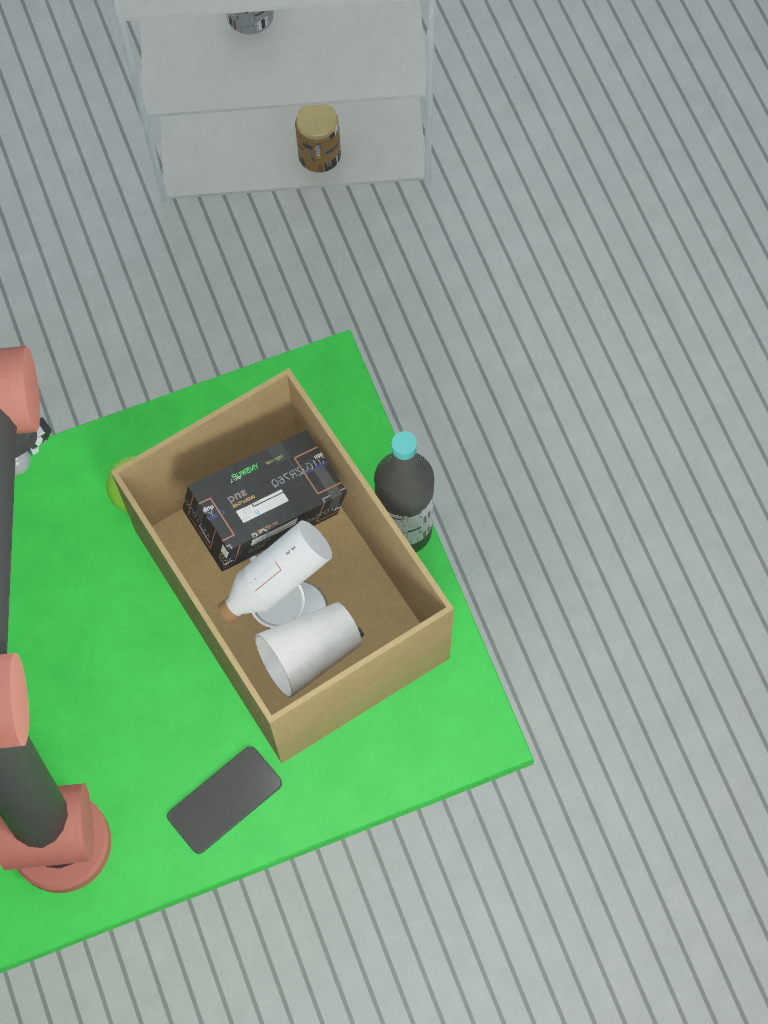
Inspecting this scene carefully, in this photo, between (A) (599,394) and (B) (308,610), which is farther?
(A) (599,394)

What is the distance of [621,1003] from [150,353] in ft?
4.82

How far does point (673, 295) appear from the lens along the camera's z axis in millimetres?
3430

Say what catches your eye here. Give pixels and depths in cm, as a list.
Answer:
- box [263,499]: 222.4 cm

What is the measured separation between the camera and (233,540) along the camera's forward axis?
2.19m

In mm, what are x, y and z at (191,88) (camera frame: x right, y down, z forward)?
(-352, -775, 3256)

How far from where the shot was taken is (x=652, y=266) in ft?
11.33

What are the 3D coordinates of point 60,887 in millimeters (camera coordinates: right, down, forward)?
(-403, 467, 2215)

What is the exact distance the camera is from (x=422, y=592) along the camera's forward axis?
2229 mm

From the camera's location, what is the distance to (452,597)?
2377 millimetres

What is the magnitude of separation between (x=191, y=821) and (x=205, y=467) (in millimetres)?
461

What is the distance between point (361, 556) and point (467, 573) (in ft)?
2.83

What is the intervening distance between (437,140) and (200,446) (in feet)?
4.83

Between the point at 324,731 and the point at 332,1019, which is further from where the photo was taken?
the point at 332,1019

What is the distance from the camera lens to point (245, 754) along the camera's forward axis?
229.7cm

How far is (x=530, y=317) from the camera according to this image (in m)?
3.42

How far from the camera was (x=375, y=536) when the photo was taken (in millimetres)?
2311

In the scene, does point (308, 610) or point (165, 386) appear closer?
point (308, 610)
